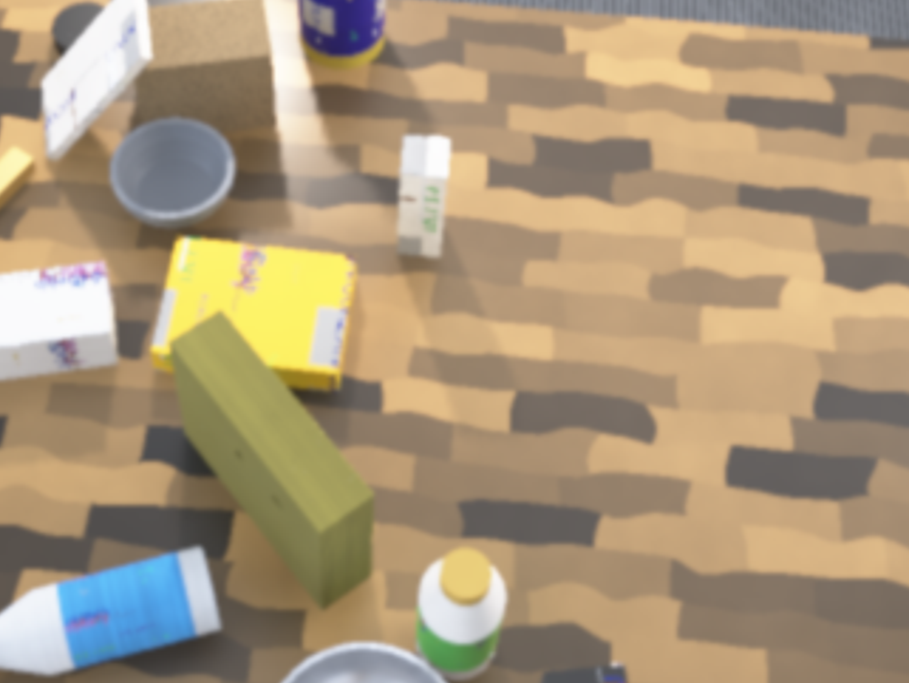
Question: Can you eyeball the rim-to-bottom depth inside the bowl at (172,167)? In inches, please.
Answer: 1.2

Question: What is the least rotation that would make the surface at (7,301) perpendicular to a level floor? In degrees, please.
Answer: 90

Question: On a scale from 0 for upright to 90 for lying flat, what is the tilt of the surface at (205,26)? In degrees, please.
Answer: 90

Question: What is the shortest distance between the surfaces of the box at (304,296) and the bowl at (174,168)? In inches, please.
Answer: 0.4

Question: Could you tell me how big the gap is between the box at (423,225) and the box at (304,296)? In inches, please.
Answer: 1.4

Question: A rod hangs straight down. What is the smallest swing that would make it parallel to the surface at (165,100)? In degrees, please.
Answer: 0

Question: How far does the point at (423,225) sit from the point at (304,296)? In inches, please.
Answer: 3.9

